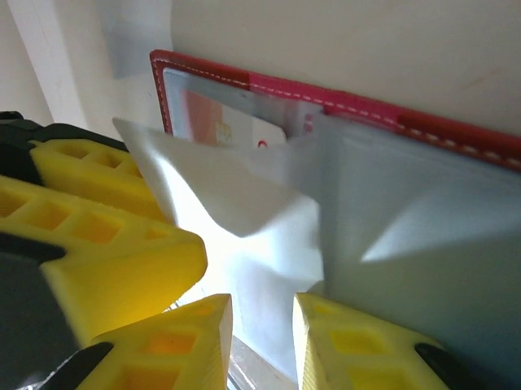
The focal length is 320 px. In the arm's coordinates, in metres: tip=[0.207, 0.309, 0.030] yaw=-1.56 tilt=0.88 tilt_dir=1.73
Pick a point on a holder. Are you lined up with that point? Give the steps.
Holder: at (391, 118)
Spot straight below the gripper: (296, 286)
Error right in the picture: about 0.017 m
Error up in the picture: about 0.060 m
Picture right, in the arm's axes = (cos(yaw), sin(yaw)) = (cos(-1.56), sin(-1.56)) = (0.011, -1.000)
Picture up, in the arm's axes = (-sin(yaw), cos(yaw)) = (1.000, 0.011)
Move = error right * picture right + error up * picture up = 0.017 * (0.011, -1.000) + 0.060 * (1.000, 0.011) = (0.060, -0.016) m
New position = tip + move = (0.207, 0.309) + (0.060, -0.016) = (0.267, 0.293) m
Distance to move = sqrt(0.060^2 + (-0.016)^2) = 0.062 m
Lined up (within 0.02 m)? 0.062 >= 0.02, so no
